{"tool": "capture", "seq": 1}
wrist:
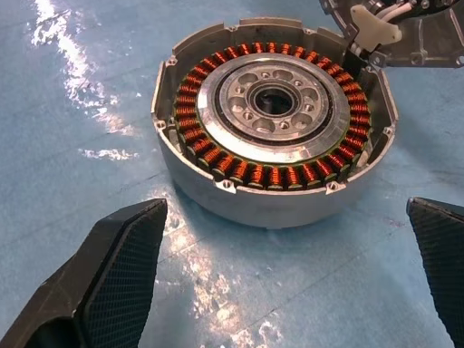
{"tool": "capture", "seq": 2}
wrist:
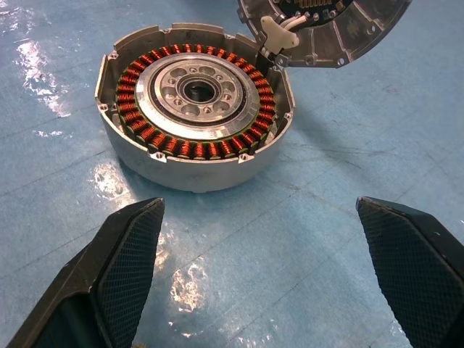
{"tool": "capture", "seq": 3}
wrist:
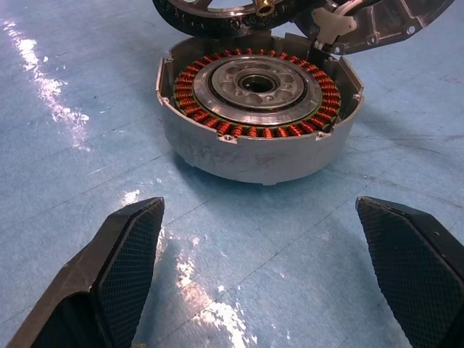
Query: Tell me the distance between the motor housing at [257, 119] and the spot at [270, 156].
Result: Approx. 2.1 centimetres.
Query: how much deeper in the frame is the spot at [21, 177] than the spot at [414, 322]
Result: Approx. 6.6 centimetres.
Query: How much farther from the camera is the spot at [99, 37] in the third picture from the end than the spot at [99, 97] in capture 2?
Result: 8.8 centimetres.
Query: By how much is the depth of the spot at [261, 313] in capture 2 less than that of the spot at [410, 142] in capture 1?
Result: 4.3 centimetres.
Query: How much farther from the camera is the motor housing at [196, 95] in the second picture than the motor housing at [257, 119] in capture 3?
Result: 3.4 centimetres.
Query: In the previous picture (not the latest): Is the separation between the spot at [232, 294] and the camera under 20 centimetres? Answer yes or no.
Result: Yes.
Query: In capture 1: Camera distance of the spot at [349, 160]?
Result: Approx. 13.1 centimetres.
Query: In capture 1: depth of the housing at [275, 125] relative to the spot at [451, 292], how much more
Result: Approx. 5.6 centimetres.
